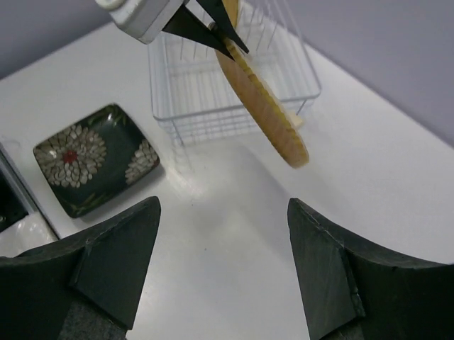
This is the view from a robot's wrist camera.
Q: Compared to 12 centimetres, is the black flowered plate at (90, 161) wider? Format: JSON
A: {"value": true}
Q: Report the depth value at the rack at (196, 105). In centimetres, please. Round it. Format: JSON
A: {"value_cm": 62}
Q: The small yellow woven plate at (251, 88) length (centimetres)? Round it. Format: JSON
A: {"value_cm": 13}
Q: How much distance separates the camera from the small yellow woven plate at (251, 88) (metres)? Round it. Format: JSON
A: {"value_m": 0.28}
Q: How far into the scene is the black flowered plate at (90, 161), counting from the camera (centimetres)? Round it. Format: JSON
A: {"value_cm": 55}
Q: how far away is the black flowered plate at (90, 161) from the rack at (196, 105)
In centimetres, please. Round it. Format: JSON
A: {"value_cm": 25}
